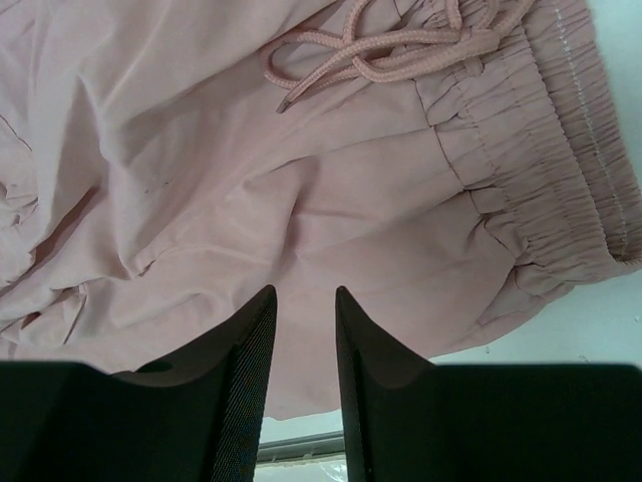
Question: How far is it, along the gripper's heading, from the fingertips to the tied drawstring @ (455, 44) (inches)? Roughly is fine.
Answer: 3

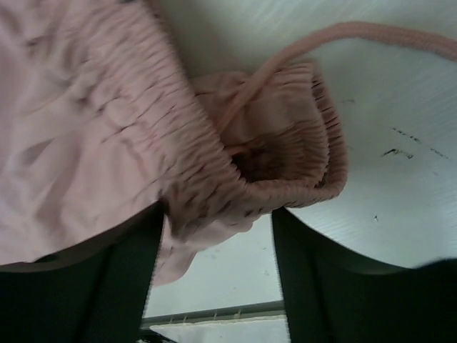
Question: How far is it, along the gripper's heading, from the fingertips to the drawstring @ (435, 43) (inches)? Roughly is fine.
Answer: 1

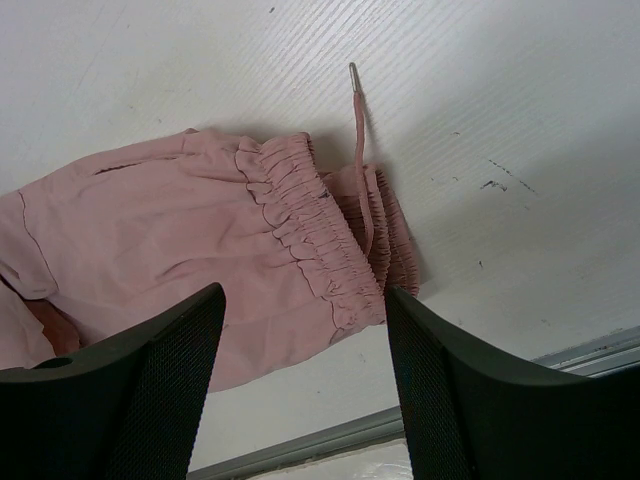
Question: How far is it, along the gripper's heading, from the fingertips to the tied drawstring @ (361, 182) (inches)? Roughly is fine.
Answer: 4

